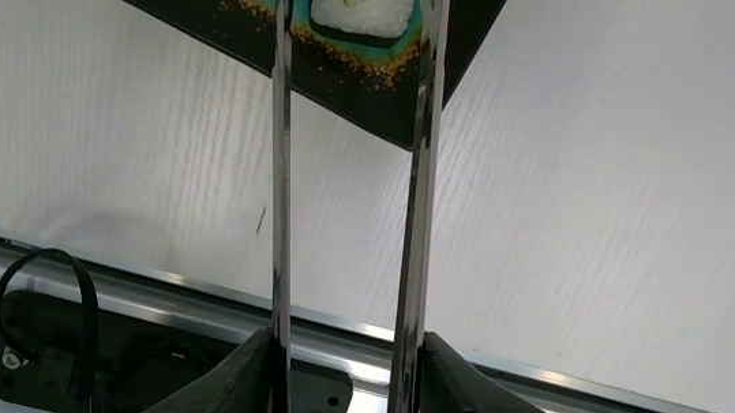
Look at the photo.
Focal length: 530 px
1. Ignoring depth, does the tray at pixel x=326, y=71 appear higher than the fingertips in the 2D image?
Yes.
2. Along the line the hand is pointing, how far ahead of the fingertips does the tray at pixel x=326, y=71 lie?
Something like 13.7 cm.
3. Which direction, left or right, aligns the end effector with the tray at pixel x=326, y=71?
That's left.
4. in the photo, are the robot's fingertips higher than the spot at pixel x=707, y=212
No.
